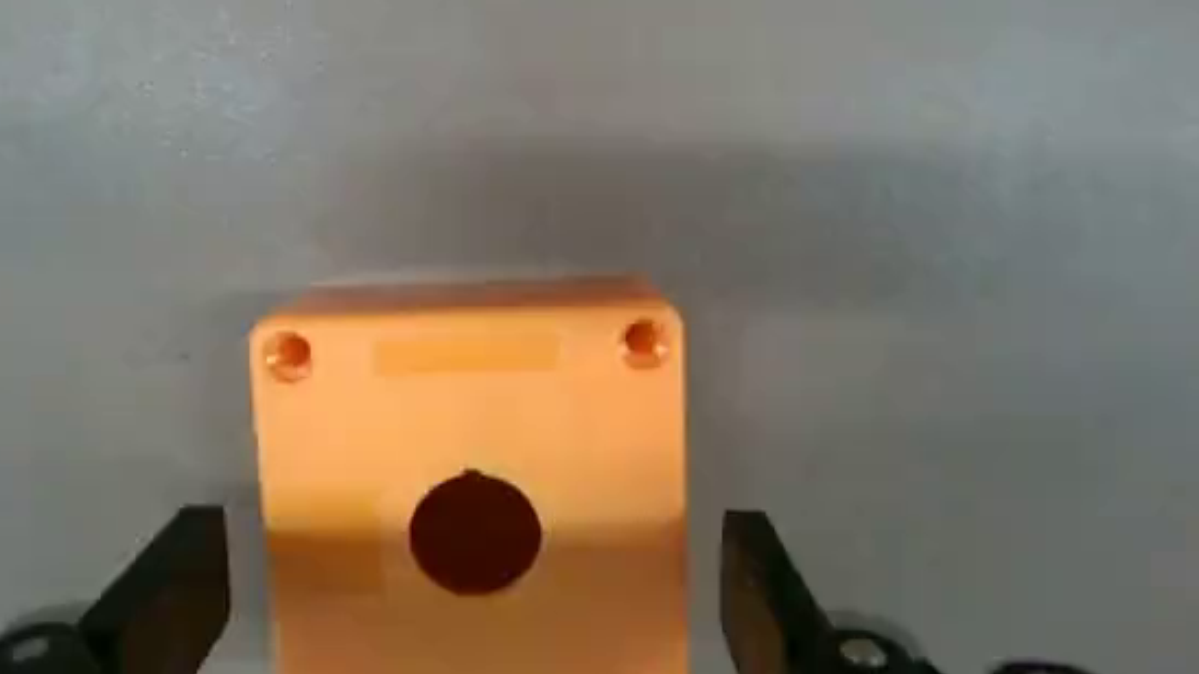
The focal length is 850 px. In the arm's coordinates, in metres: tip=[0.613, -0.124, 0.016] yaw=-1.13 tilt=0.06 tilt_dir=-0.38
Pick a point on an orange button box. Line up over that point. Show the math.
Orange button box: at (471, 434)
Spot straight below the gripper: (479, 523)
Error right in the picture ~ -0.001 m
Error up in the picture ~ 0.021 m
Picture right, in the arm's axes = (cos(yaw), sin(yaw)) = (cos(-1.13), sin(-1.13)) = (0.427, -0.904)
Picture up, in the arm's axes = (-sin(yaw), cos(yaw)) = (0.904, 0.427)
Move = error right * picture right + error up * picture up = -0.001 * (0.427, -0.904) + 0.021 * (0.904, 0.427) = (0.019, 0.010) m
Target = tip + move = (0.613, -0.124) + (0.019, 0.010) = (0.632, -0.114) m
Distance to move = sqrt(0.019**2 + 0.010**2) = 0.021 m
Lined up already (within 0.02 m)? 0.021 >= 0.02, so no
